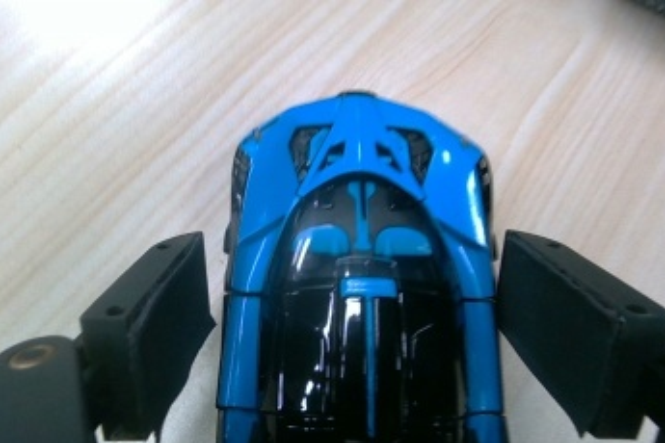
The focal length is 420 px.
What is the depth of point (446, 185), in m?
0.102
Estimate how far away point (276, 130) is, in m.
0.113
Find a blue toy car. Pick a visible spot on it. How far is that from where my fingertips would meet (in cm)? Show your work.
Where the fingertips would meet: at (348, 259), depth: about 11.4 cm
Blue toy car: at (359, 376), depth: about 7.2 cm
Forward = object depth - fingertip depth = 7.2 - 11.4 = -4.2 cm
Right of the fingertips: about -0.2 cm
Down from the fingertips: about 1.8 cm
Distance = sqrt(forward^2 + right^2 + down^2) = sqrt((-4.2)^2 + (-0.2)^2 + 1.8^2) = 4.6 cm
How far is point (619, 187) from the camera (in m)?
0.133
